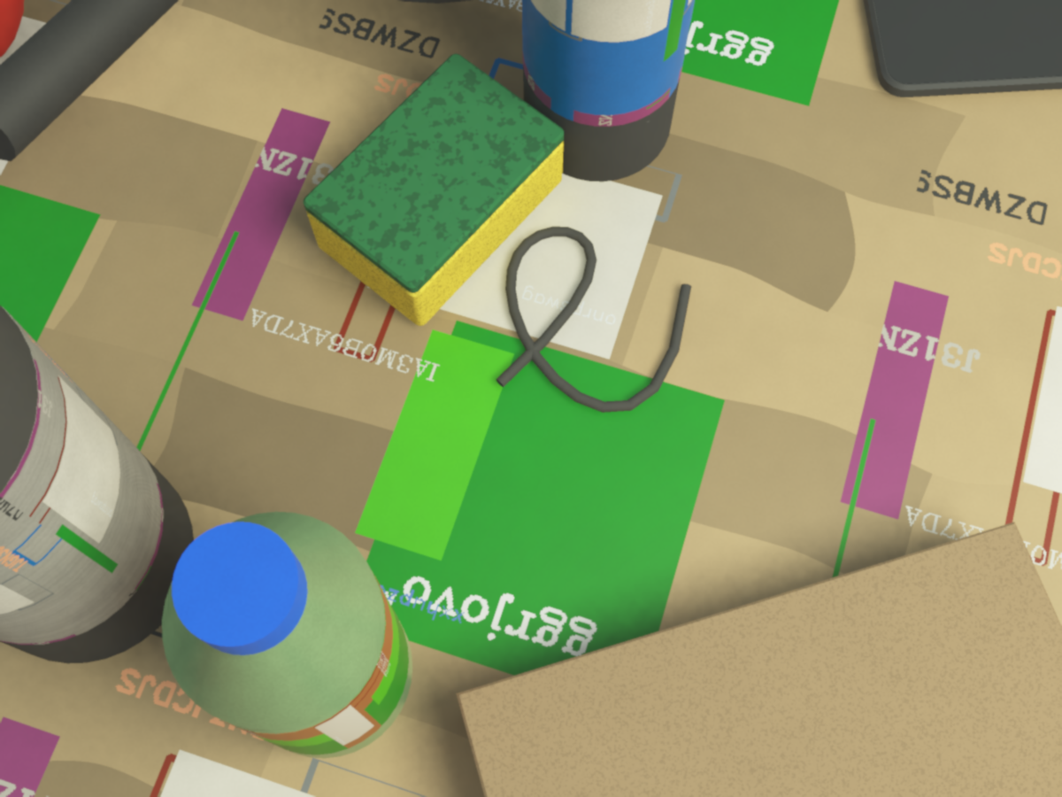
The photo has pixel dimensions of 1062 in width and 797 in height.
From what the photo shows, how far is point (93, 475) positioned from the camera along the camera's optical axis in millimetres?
343

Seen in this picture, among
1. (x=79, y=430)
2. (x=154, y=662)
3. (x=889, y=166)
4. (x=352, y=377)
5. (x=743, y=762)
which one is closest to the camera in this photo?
(x=79, y=430)

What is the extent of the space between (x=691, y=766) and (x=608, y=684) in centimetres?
3.5

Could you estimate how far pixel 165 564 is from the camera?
16.31 inches

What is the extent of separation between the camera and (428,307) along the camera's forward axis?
46.5 cm

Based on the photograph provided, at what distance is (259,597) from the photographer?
296mm

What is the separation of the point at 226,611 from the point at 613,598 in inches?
6.96

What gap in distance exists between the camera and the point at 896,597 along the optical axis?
0.403 meters

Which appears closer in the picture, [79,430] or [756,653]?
[79,430]

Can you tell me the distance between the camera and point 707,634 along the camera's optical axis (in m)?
0.399

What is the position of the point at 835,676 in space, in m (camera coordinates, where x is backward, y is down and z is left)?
(-0.394, 0.088, -0.096)

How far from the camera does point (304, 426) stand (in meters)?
0.461

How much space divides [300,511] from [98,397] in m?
0.090

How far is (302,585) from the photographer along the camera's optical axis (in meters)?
0.303

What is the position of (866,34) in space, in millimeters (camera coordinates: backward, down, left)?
(-521, -151, -140)

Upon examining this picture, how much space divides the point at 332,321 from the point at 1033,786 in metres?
0.289

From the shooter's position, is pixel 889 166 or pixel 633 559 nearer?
pixel 633 559
